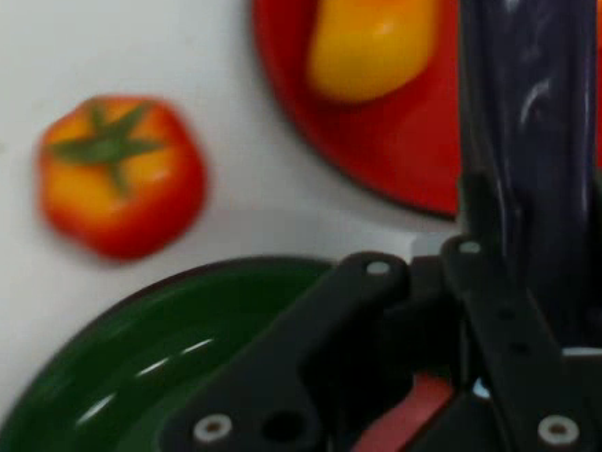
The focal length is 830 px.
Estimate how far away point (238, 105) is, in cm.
42.8
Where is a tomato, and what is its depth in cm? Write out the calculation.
Pixel: (121, 172)
Edge pixels: (121, 96), (121, 260)
Size in the image = 260 - 96 = 164 px
Actual size ≈ 7.9 cm
Depth = focal length * actual size / size in the image = 830 * 7.9 / 164 = 40.0 cm
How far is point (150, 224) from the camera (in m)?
0.375
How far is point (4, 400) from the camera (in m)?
0.355
